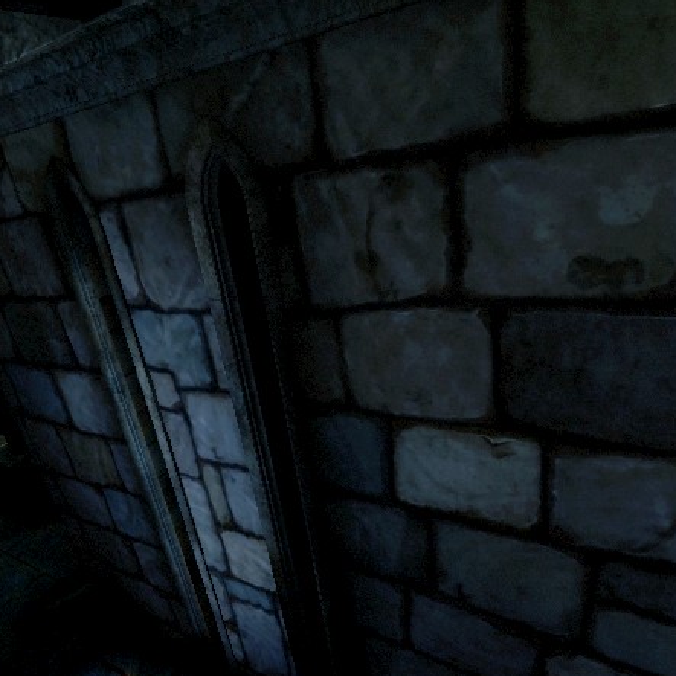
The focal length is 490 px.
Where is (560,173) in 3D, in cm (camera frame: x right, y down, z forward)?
(58, -43, 141)

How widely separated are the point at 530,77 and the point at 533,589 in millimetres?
1771

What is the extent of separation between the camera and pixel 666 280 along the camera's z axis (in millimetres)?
1383

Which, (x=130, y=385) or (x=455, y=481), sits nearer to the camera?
(x=455, y=481)

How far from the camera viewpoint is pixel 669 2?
121 cm

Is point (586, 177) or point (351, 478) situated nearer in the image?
point (586, 177)

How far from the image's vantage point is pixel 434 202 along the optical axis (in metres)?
1.58

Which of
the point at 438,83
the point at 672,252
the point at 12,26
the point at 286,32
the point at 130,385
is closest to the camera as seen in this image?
the point at 672,252

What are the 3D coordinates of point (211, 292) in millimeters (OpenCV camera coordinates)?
(-554, -191, 2095)

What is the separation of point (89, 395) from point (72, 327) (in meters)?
0.46

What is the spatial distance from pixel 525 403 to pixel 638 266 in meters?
0.52

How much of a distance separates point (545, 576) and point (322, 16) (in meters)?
2.06

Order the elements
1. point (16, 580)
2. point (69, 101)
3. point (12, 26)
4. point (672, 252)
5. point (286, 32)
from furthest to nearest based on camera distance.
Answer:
1. point (16, 580)
2. point (69, 101)
3. point (12, 26)
4. point (286, 32)
5. point (672, 252)

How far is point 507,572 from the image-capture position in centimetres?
195

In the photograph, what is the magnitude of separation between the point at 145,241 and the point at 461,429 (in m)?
1.57

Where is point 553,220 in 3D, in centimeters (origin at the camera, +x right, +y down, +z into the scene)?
(59, -32, 145)

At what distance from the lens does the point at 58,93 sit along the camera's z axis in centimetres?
207

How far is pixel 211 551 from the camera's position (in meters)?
2.91

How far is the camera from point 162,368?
97.2 inches

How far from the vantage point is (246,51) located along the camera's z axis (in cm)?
165

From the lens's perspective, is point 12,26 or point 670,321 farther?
point 12,26

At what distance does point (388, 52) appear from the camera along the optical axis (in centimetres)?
148

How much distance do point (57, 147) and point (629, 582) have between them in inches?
115
